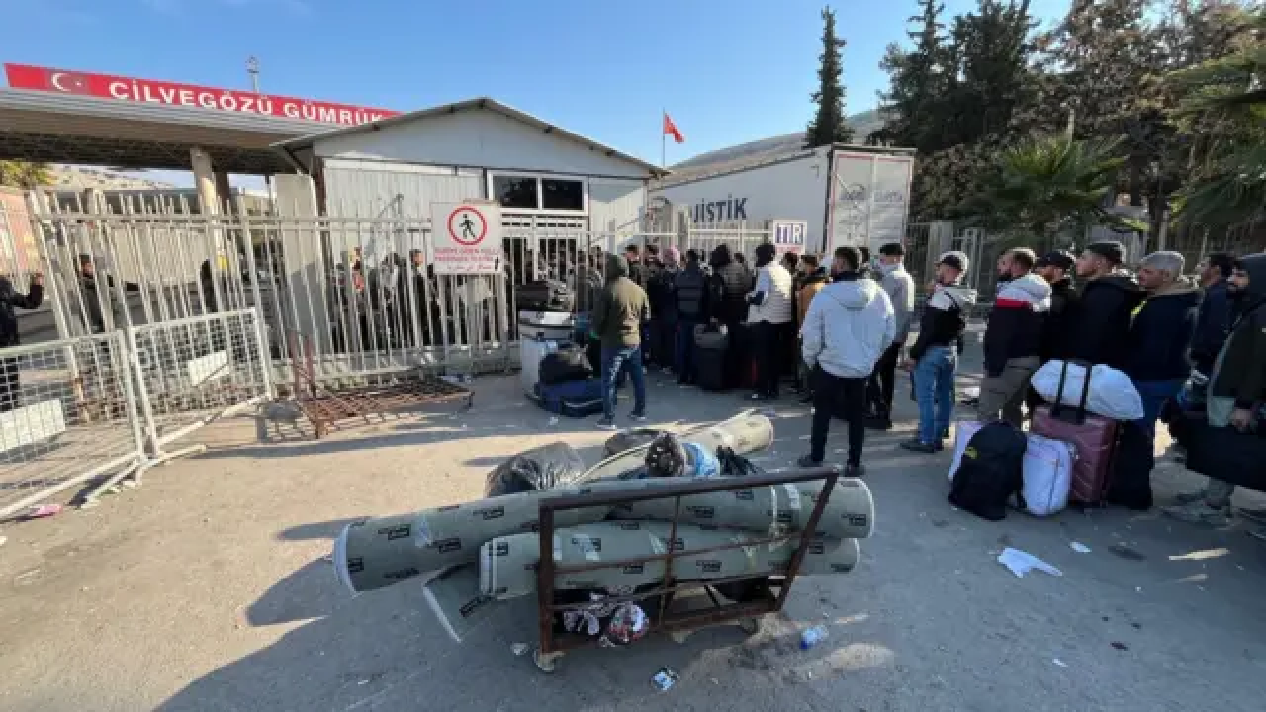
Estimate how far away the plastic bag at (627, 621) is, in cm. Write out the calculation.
Edge pixels: (603, 628), (649, 628)
True size ≈ 19.2 cm
Apparent size = 649 − 603 = 46 px
Focal length ≈ 530 px
Depth = focal length × true size ÷ apparent size = 530 × 19.2 ÷ 46 = 221.2 cm
